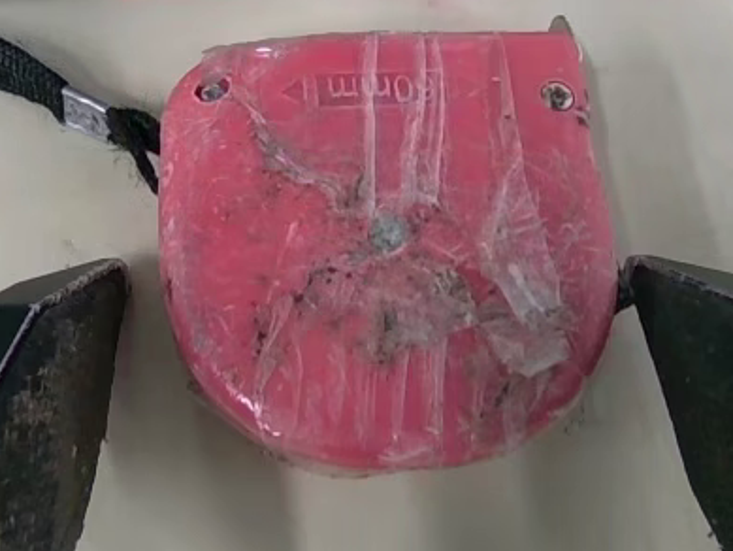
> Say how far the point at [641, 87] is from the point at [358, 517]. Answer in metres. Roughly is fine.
0.08 m or so.
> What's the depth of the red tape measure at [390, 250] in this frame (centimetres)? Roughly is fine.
Looks like 9 cm.
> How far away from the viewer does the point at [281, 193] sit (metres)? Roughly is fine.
I'd say 0.09 m.
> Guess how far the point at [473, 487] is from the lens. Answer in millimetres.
Depth: 99 mm.
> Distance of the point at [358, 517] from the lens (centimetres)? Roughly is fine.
The point at [358, 517] sits about 10 cm away.
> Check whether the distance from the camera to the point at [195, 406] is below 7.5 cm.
nope
